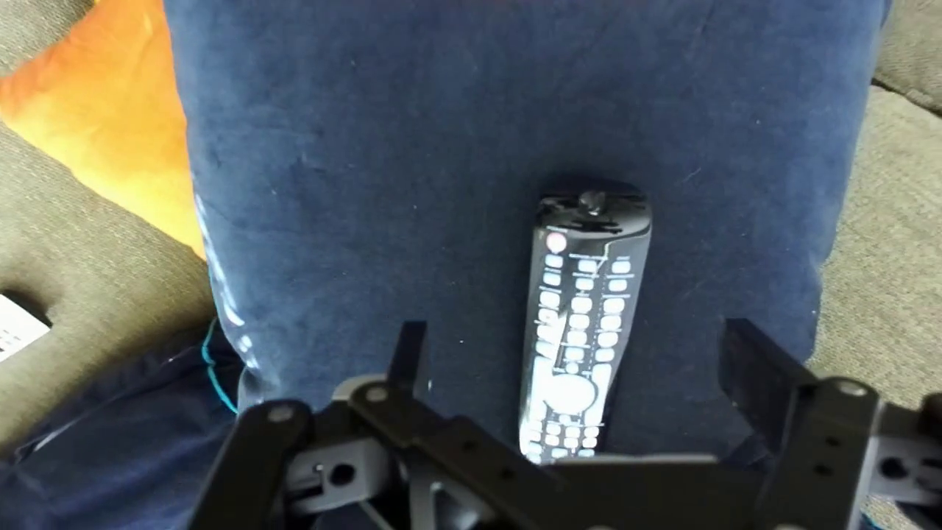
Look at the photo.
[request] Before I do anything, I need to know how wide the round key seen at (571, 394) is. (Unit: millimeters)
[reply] 23 millimeters
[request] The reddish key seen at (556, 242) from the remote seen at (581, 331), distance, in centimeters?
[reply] 4.7 centimeters
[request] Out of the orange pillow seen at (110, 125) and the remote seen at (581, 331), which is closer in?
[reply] The remote
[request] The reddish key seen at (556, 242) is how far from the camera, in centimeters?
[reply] 22.9 centimeters
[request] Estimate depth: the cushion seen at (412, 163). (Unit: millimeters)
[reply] 246 millimeters
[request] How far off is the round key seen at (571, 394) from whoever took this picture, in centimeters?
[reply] 27.0 centimeters
